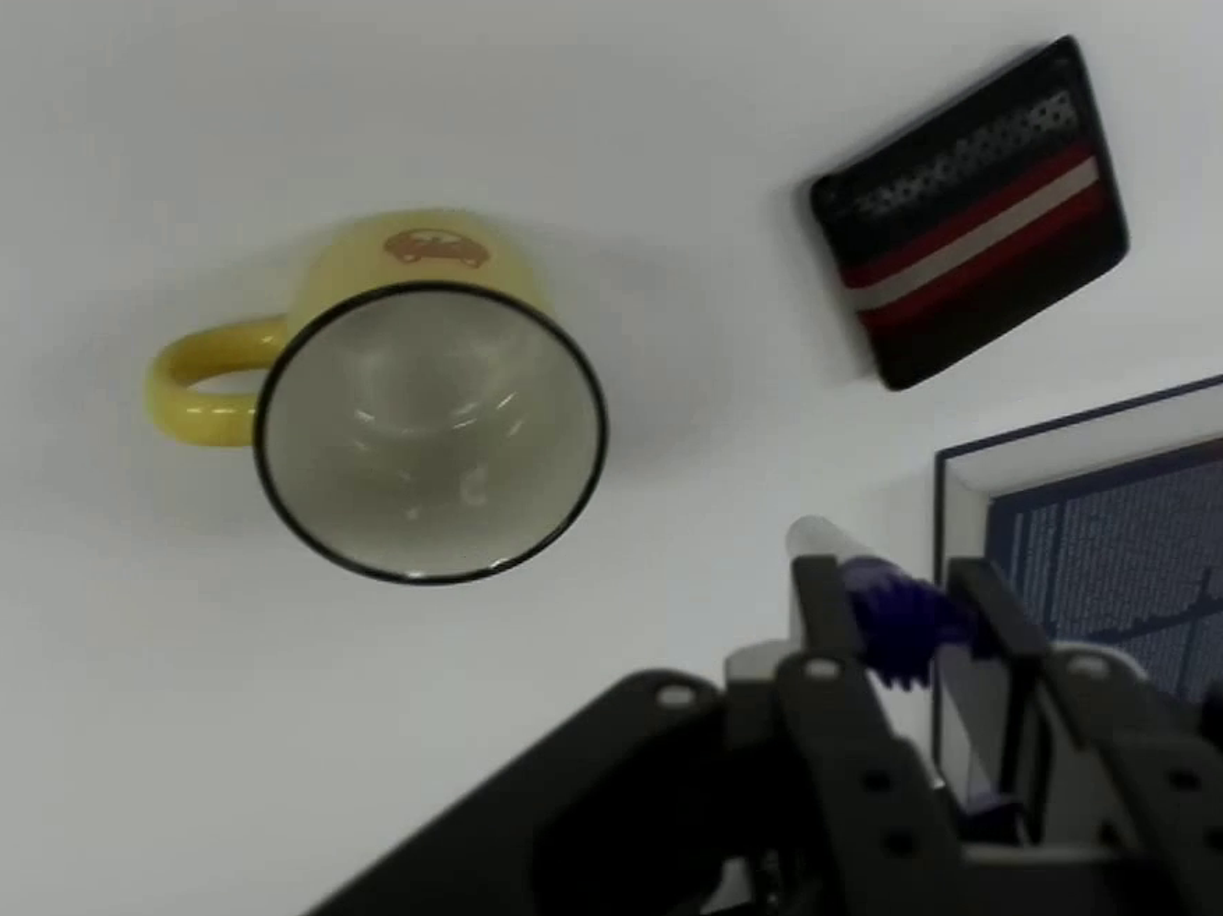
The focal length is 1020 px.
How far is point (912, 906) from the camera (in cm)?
8.0
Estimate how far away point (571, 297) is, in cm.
36.5
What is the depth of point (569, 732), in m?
0.11
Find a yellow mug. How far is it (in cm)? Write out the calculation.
Pixel: (423, 420)
Edges: (303, 284), (495, 571)
Span in the image = sqrt((495 - 303)**2 + (571 - 284)**2) = 345 px
Actual span ~ 10.3 cm
Depth = focal length * actual span / span in the image = 1020 * 10.3 / 345 = 30.5 cm
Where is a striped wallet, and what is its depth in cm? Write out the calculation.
Pixel: (968, 218)
Edges: (847, 293), (1105, 144)
Span in the image = sqrt((1105 - 847)**2 + (293 - 144)**2) = 298 px
Actual span ~ 10.6 cm
Depth = focal length * actual span / span in the image = 1020 * 10.6 / 298 = 36.3 cm
